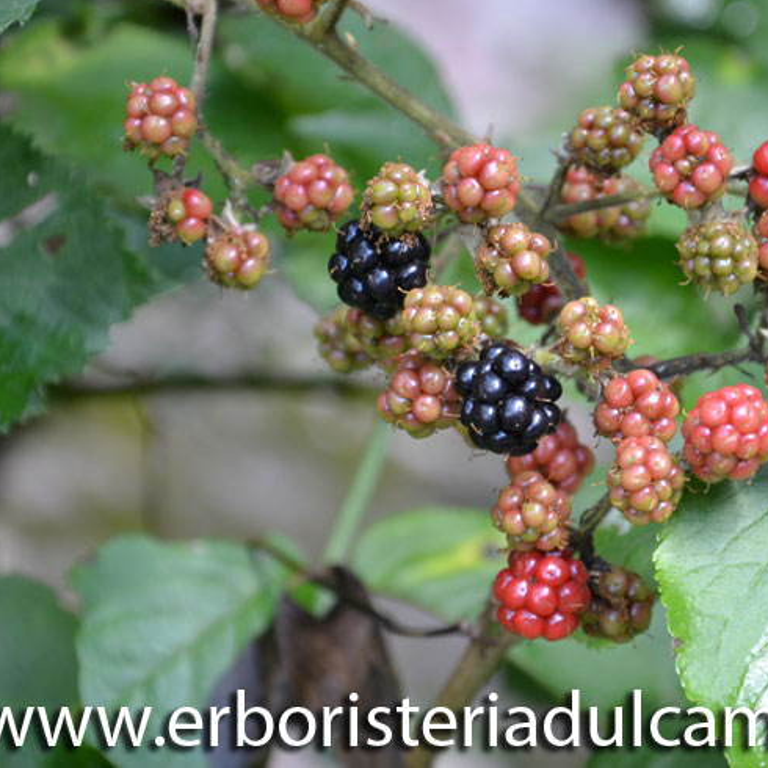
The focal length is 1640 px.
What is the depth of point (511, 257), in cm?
20.4
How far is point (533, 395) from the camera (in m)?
0.203
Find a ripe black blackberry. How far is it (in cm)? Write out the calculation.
Pixel: (507, 400)
Opposite edges: (481, 350), (535, 447)
Apparent size = sqrt((535 - 481)^2 + (447 - 350)^2) = 111 px
Real size ≈ 1.4 cm
Depth = focal length * real size / apparent size = 1640 * 1.4 / 111 = 20.7 cm
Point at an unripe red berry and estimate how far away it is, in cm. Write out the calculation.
Pixel: (729, 434)
Opposite edges: (698, 477), (757, 391)
Apparent size = sqrt((757 - 698)^2 + (477 - 391)^2) = 104 px
Real size ≈ 1.3 cm
Depth = focal length * real size / apparent size = 1640 * 1.3 / 104 = 20.5 cm
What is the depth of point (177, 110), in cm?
21.5
